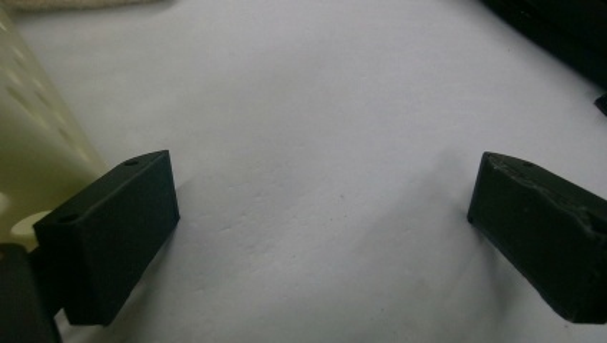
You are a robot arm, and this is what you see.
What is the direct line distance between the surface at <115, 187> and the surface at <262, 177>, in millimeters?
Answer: 45 millimeters
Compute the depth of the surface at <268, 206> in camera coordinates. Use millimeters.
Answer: 99 millimeters
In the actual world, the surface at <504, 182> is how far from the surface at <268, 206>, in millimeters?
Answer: 65 millimeters
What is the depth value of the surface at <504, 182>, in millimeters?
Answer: 73 millimeters
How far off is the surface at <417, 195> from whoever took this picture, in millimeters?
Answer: 101 millimeters
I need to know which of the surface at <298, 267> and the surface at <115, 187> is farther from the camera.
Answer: the surface at <298, 267>
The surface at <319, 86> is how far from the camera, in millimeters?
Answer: 118 millimeters
